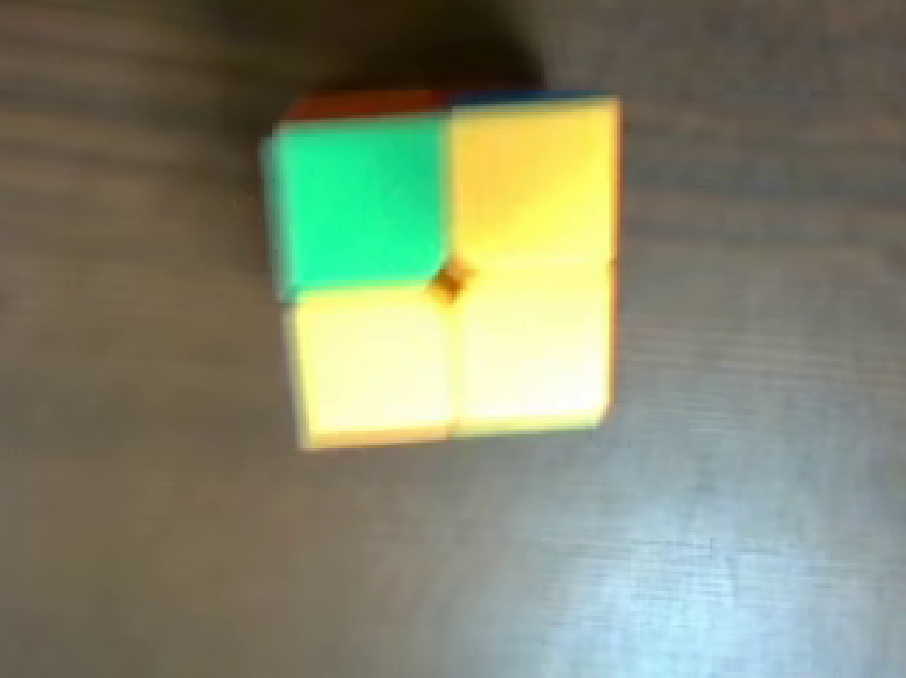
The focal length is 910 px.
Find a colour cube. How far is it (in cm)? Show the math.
Position in the image: (438, 191)
Edge pixels: (279, 270), (612, 270)
Size in the image = 612 - 279 = 333 px
Physical size: about 5.2 cm
Depth = focal length * physical size / size in the image = 910 * 5.2 / 333 = 14.2 cm
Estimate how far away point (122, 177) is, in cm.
18.3
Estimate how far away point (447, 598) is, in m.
0.221
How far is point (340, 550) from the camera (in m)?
0.216
